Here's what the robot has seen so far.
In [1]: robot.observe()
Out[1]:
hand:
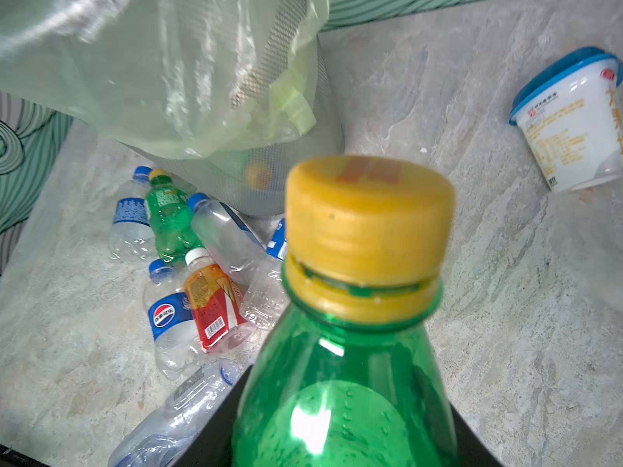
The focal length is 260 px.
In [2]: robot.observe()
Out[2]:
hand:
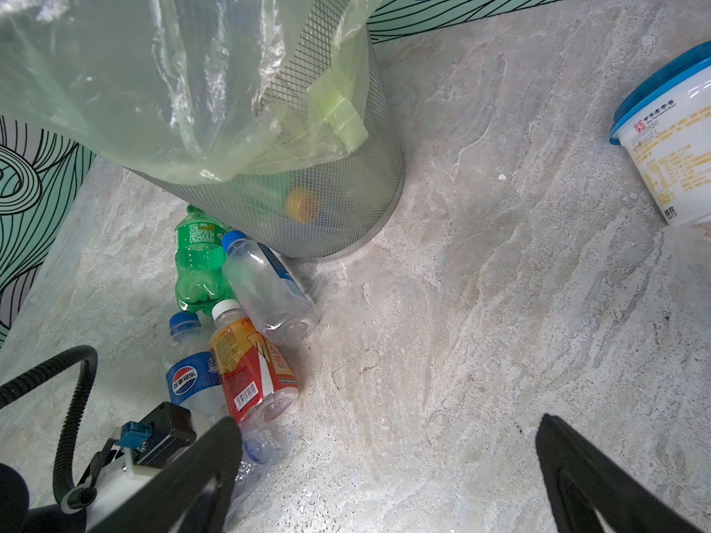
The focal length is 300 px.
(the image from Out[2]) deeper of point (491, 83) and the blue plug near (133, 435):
point (491, 83)
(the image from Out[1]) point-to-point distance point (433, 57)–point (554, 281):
33.5 cm
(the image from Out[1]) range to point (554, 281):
25.5 cm
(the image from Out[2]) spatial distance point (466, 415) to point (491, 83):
36.7 cm
